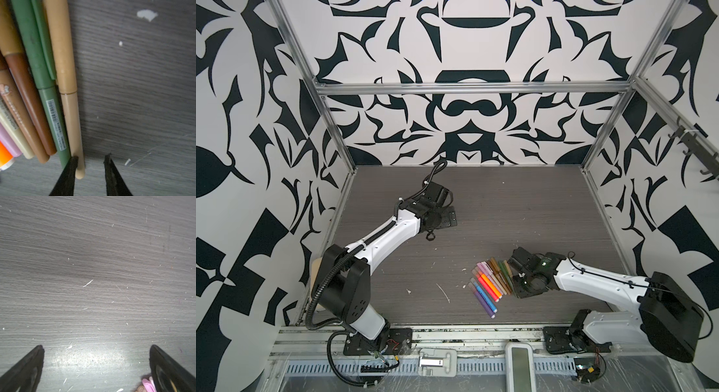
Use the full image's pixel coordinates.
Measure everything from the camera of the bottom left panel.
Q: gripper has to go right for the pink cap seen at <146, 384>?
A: Yes.
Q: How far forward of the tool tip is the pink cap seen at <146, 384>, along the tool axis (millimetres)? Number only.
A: 56
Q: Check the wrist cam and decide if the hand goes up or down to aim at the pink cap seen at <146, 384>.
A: down
